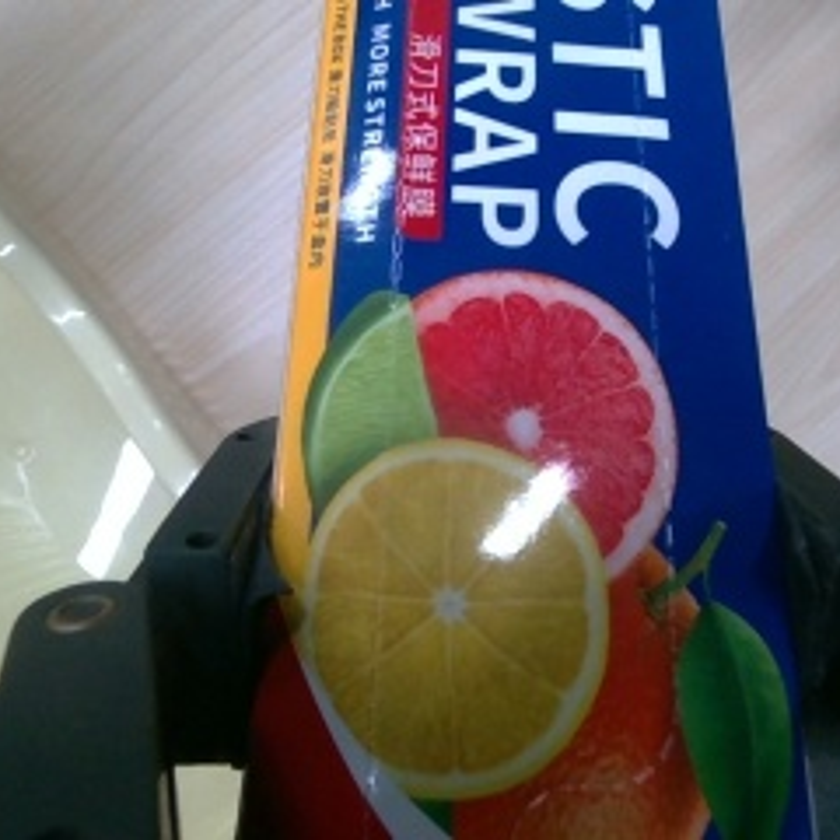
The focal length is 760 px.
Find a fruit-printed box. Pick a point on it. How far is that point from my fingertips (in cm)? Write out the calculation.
Where the fingertips would meet: pixel (488, 470), depth: about 11.4 cm
Fruit-printed box: pixel (530, 680), depth: about 7.5 cm
Forward = object depth - fingertip depth = 7.5 - 11.4 = -3.9 cm
Right of the fingertips: about 0.1 cm
Down from the fingertips: about 1.8 cm
Straight-line distance = sqrt(forward^2 + right^2 + down^2) = sqrt((-3.9)^2 + 0.1^2 + 1.8^2) = 4.3 cm
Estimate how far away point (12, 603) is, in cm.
31.7
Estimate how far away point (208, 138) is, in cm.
33.2
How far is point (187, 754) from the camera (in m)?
0.078
